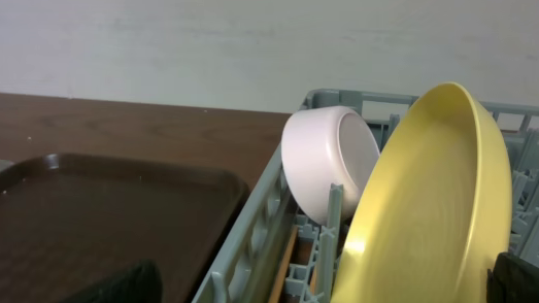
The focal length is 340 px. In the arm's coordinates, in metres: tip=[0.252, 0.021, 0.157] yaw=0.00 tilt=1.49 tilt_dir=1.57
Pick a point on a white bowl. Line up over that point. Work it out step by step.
White bowl: pixel (330, 152)
Where the gripper would land: below the image
Offset right in the image ≈ 0.008 m
Offset up in the image ≈ 0.183 m
Image right, in the arm's axes = (cos(yaw), sin(yaw)) = (cos(0.00), sin(0.00)) = (1.000, 0.000)
Image up, in the arm's axes = (-sin(yaw), cos(yaw)) = (0.000, 1.000)
Move = offset right * image right + offset up * image up = 0.008 * (1.000, 0.000) + 0.183 * (0.000, 1.000) = (0.008, 0.183) m
New position = tip + move = (0.252, 0.021) + (0.008, 0.183) = (0.260, 0.204) m
Length of the move = sqrt(0.008^2 + 0.183^2) = 0.183 m
Already lined up (within 0.02 m)? 0.183 >= 0.02, so no
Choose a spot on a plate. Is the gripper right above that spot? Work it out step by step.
Plate: pixel (429, 232)
Where the gripper would land: below the image
Offset right in the image ≈ 0.068 m
Offset up in the image ≈ 0.095 m
Image right, in the arm's axes = (cos(yaw), sin(yaw)) = (cos(0.00), sin(0.00)) = (1.000, 0.000)
Image up, in the arm's axes = (-sin(yaw), cos(yaw)) = (0.000, 1.000)
Move = offset right * image right + offset up * image up = 0.068 * (1.000, 0.000) + 0.095 * (0.000, 1.000) = (0.068, 0.095) m
New position = tip + move = (0.252, 0.021) + (0.068, 0.095) = (0.320, 0.116) m
Length of the move = sqrt(0.068^2 + 0.095^2) = 0.117 m
Lined up (within 0.02 m)? 0.117 >= 0.02, so no
